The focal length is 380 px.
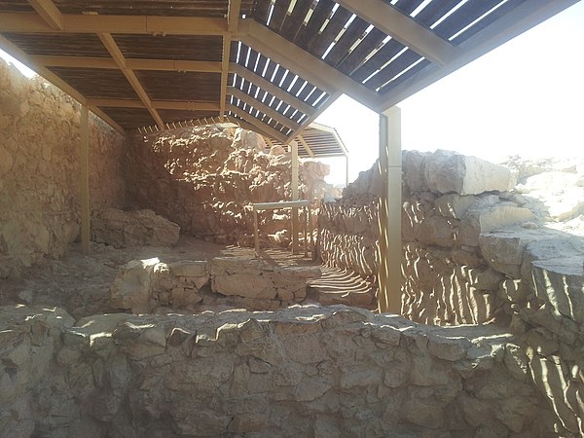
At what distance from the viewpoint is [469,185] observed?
4.02 meters

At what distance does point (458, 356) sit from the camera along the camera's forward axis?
2504 millimetres

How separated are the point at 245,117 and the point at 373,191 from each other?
144 inches

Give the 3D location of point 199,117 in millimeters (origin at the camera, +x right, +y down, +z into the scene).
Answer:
(-2166, -2370, 8883)

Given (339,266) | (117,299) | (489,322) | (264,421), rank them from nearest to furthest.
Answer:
(264,421)
(489,322)
(117,299)
(339,266)

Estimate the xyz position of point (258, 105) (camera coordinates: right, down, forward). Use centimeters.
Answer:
(-65, -221, 743)

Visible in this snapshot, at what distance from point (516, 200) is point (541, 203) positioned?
1.02 ft

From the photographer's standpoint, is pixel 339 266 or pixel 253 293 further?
pixel 339 266

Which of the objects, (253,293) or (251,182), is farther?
(251,182)

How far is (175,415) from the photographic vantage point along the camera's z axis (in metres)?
2.37

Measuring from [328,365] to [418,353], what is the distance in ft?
2.00

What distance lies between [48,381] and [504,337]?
2.94 meters

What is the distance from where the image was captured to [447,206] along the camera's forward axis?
4152 mm

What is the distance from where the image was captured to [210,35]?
461 centimetres

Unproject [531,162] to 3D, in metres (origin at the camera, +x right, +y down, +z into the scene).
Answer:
(3.59, -0.85, 5.70)

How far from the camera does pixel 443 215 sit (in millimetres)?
4270

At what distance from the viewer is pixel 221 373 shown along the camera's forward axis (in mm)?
2420

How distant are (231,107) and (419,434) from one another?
7.02m

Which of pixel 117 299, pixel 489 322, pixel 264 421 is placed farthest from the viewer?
pixel 117 299

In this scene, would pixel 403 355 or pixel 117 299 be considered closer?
pixel 403 355

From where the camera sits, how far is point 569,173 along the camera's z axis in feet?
16.9

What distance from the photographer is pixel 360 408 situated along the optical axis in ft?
8.16

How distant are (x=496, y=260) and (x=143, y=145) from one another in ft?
37.4
